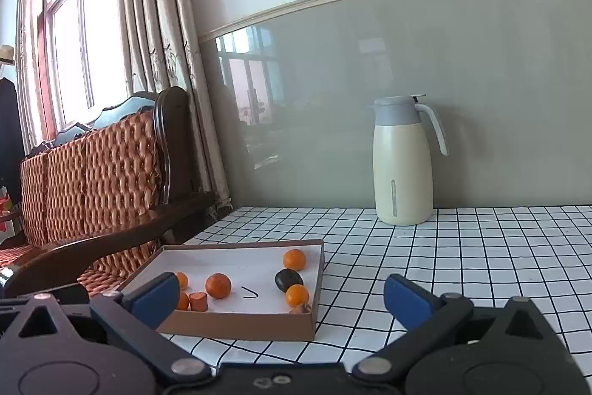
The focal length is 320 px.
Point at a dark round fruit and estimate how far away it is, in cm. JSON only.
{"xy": [286, 277], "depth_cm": 47.7}
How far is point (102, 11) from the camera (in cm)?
118.2
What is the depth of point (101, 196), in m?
1.000
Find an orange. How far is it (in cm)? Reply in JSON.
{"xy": [218, 285], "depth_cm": 48.6}
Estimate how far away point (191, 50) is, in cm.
85.7
